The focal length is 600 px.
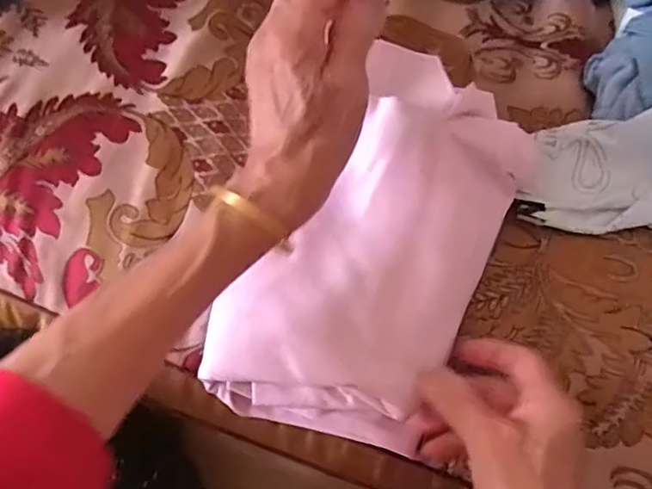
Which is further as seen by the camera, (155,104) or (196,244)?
(155,104)

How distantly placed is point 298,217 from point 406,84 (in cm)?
17.1

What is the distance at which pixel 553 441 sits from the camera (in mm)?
289

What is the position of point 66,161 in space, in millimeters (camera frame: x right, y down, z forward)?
(-180, -58, 416)

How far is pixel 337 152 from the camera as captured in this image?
292mm

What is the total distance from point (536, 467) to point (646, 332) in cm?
14.3

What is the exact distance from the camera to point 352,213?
37.8 cm

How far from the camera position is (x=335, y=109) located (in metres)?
0.281

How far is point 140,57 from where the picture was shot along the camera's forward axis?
17.89 inches

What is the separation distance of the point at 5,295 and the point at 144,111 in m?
0.162

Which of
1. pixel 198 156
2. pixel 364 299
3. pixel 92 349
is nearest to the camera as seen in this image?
pixel 92 349

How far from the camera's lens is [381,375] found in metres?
0.341

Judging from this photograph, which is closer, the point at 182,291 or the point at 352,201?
the point at 182,291

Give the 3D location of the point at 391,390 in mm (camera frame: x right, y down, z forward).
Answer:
(38, 83, 342)

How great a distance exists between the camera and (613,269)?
39.2cm

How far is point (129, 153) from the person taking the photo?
16.57 inches

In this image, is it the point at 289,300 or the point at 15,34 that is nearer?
the point at 289,300

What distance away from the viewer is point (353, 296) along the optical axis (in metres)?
0.355

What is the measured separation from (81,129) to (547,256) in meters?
0.332

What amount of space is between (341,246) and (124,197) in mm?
156

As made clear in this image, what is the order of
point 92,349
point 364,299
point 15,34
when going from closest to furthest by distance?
point 92,349 < point 364,299 < point 15,34

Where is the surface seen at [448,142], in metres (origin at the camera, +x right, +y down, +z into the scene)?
(0.074, -0.061, 0.362)

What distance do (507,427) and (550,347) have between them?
0.093 metres
